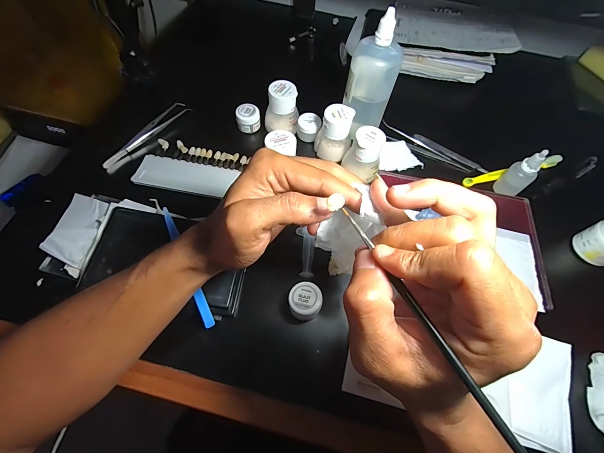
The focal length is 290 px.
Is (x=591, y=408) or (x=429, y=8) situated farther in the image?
(x=429, y=8)

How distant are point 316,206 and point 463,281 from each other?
96 mm

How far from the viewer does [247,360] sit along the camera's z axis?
29.1 cm

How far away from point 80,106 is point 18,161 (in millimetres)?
166

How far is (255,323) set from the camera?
0.307 meters

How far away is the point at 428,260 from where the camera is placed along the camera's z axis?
0.131 metres

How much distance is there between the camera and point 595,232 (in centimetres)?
33.9

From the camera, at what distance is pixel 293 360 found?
28.7 cm

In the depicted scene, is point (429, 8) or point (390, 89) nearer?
point (390, 89)

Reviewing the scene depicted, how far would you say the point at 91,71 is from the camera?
0.590 m

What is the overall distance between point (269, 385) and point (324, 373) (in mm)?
53

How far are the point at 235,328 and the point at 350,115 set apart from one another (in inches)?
11.18

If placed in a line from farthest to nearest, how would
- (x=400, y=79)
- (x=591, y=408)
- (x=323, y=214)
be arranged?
(x=400, y=79), (x=591, y=408), (x=323, y=214)

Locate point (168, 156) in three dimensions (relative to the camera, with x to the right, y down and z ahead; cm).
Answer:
(-18.1, -9.5, 39.6)

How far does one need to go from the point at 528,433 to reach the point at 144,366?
355mm

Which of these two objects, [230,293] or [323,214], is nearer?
[323,214]

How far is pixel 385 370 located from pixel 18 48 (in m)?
1.124

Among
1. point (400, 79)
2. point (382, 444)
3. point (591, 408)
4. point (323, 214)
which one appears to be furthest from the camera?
point (400, 79)

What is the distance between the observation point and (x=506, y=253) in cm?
35.6

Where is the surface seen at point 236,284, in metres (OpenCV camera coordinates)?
(-0.069, 0.061, 0.311)

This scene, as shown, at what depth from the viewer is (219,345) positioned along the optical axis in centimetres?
29.5

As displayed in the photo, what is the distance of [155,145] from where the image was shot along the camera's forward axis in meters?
0.416

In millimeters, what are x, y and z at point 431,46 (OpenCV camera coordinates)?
(216, -301, 490)
